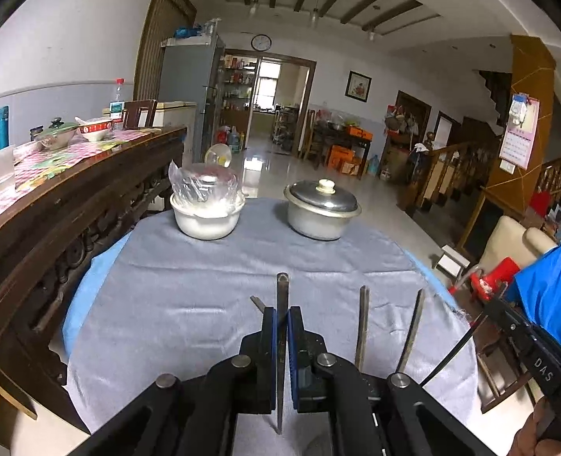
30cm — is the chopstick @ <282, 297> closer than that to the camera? Yes
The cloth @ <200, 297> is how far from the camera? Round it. About 39cm
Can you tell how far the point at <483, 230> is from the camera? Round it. About 172cm
